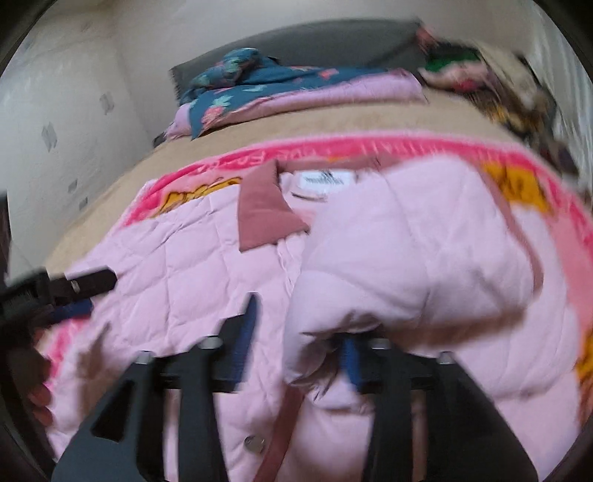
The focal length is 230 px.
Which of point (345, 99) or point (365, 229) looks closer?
point (365, 229)

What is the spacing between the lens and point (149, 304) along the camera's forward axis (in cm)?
21.1

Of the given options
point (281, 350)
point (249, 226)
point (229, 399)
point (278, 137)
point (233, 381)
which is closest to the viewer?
point (233, 381)

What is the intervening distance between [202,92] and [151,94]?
4.517 feet

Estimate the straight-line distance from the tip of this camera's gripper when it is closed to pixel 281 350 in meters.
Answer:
0.056

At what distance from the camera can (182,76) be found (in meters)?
1.421

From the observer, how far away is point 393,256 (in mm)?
88

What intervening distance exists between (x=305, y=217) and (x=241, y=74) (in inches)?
49.38

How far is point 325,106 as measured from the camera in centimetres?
85.2

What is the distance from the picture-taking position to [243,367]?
0.071 meters

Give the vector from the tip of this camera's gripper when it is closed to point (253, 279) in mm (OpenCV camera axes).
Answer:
(-42, -2, 89)

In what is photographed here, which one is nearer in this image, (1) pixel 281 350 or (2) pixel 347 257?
(2) pixel 347 257

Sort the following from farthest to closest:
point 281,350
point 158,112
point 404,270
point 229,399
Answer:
point 158,112 > point 281,350 > point 229,399 > point 404,270

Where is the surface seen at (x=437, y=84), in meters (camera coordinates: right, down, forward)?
(0.953, -1.066, 1.016)

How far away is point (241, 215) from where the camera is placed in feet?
0.927

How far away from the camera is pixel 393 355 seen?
69mm

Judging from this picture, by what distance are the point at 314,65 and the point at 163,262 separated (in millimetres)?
1727

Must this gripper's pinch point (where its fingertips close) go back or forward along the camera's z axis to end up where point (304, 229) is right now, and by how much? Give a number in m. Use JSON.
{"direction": "forward", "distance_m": 0.122}

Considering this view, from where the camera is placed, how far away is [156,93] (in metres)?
1.695

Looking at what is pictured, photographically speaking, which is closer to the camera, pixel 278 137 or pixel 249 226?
pixel 249 226

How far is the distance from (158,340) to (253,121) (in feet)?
3.138

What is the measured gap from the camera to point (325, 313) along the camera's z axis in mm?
84

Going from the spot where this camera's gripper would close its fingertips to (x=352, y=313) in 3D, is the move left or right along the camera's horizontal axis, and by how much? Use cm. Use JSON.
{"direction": "right", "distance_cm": 2.1}

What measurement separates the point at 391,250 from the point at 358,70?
1.171 metres

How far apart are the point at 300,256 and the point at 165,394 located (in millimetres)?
180

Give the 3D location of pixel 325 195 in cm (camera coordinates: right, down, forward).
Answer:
(4.0, -6.3, 29.1)

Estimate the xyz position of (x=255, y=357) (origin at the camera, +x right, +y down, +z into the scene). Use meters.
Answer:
(-0.030, 0.088, 0.158)
